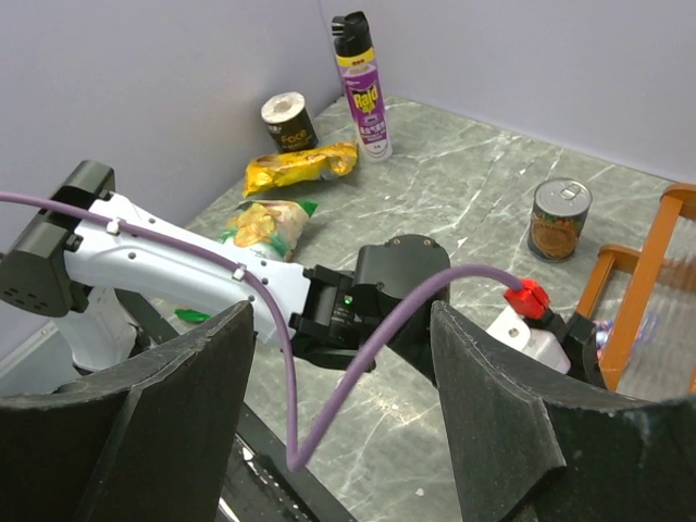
front-most of pixel (420, 394), pixel (639, 291)	pixel (639, 291)
pixel (165, 506) or pixel (582, 19) nearer camera	pixel (165, 506)
pixel (319, 45) range from camera (centimetres)	99
pixel (25, 370) camera depth (centimetres)	75
distance from pixel (319, 45) to pixel (204, 462) (centimetres)	105
distance from camera to pixel (204, 462) (centimetres)	10
